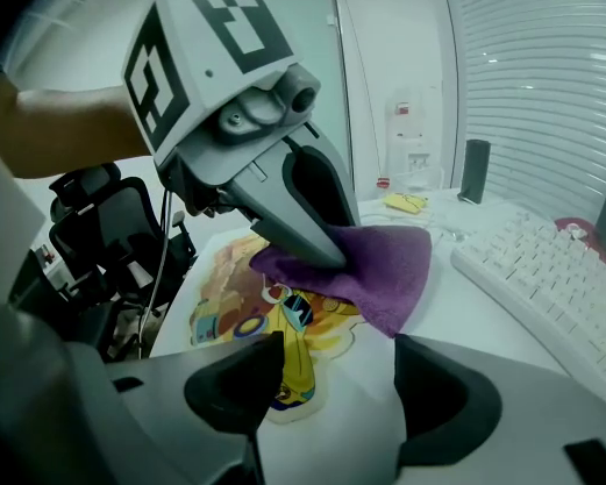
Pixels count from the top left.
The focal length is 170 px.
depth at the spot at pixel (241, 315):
0.143 meters
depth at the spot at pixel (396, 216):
0.242 meters
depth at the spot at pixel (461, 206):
0.234 meters
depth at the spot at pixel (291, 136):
0.126 meters
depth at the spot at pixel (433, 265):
0.142 meters
